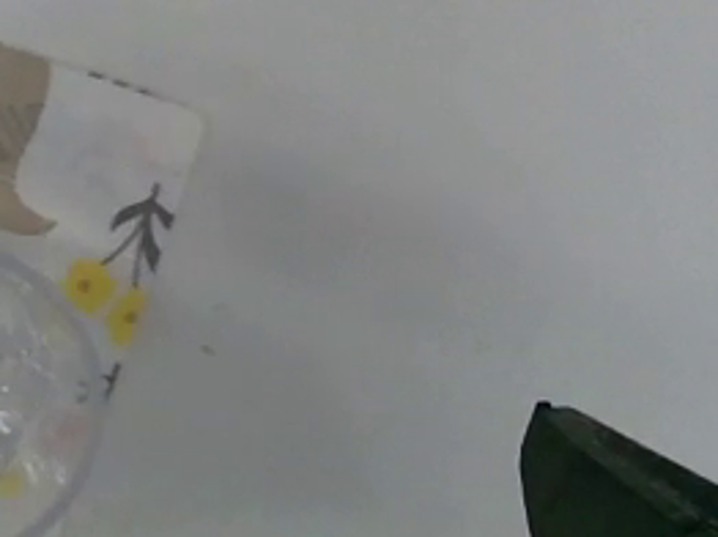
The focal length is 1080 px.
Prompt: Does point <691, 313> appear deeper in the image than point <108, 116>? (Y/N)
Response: Y

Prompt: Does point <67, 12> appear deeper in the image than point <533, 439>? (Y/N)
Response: Y

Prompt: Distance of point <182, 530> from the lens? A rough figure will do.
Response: Looks like 28 centimeters.

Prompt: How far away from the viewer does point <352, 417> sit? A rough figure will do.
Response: Its depth is about 30 centimeters.

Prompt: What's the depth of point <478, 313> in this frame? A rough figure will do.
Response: 31 centimeters or so.

